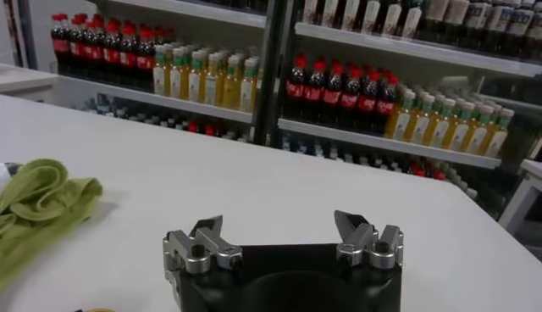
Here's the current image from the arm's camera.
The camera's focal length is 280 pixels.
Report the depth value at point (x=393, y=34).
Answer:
100.4cm
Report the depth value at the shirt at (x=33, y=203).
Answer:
30.1cm
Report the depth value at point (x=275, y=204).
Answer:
44.2cm
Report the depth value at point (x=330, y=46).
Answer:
126.4cm
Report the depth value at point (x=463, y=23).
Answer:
96.0cm
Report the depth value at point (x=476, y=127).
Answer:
105.0cm
